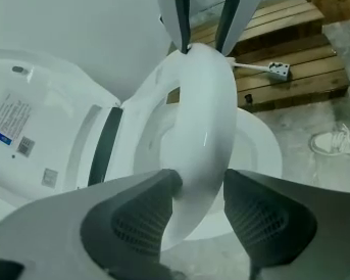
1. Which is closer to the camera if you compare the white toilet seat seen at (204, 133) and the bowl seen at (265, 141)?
The white toilet seat.
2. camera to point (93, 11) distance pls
57.3 centimeters.
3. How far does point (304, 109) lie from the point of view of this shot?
55.6 centimeters.
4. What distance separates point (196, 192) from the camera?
11.4 centimeters.
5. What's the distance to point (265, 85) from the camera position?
61.2 centimeters.
